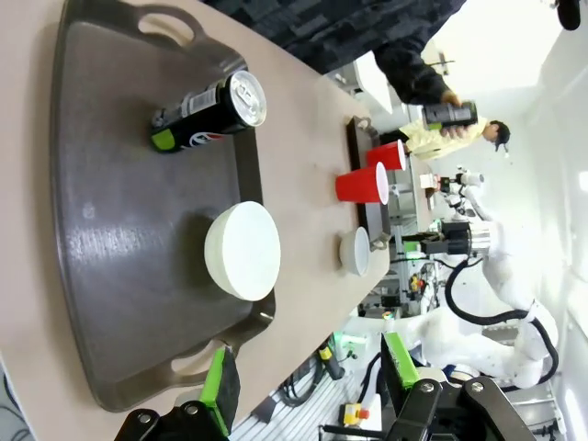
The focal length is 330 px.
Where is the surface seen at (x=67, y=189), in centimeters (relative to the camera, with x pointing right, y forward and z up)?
(-18.9, 24.3, 3.3)

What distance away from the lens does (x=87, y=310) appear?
254mm

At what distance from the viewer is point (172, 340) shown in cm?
33.7

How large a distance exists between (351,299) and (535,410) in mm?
4337

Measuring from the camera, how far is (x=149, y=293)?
31.7 cm

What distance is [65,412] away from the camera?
0.21m

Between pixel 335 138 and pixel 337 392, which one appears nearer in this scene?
pixel 335 138

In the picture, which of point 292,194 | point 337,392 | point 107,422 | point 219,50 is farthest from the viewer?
point 337,392

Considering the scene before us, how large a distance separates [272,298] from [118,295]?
0.23 meters

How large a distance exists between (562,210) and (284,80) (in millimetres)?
4084

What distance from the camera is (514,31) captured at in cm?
258.5

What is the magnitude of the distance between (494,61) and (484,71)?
188 mm

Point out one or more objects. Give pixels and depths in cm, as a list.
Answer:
- bowl (243, 251): 36.9 cm
- can (207, 110): 27.9 cm
- tray (120, 277): 29.0 cm

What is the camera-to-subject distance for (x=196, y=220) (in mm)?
386

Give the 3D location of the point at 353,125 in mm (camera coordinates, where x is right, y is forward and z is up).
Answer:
(179, 860, 276)

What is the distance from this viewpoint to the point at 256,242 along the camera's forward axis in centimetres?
38.8

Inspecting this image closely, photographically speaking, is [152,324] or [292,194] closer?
[152,324]

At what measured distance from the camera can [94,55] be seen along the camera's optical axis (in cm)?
25.7
